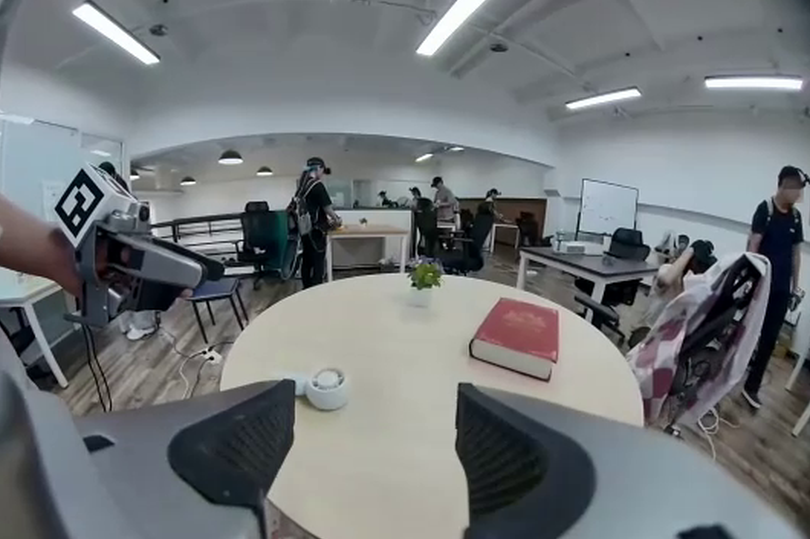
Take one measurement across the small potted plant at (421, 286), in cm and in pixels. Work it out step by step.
Actual size ~ 14.8 cm
Edges: (416, 304), (431, 259)
Size in pixels = sqrt((431 - 416)**2 + (304 - 259)**2) = 47 px
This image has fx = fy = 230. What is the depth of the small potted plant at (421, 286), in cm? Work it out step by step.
Depth = focal length * actual size / size in pixels = 230 * 14.8 / 47 = 72.4 cm
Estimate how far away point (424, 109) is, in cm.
336.1
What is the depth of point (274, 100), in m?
2.735
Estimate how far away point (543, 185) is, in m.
4.896
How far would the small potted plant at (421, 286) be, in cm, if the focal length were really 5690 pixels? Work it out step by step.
Depth = focal length * actual size / size in pixels = 5690 * 14.8 / 47 = 1791.7 cm
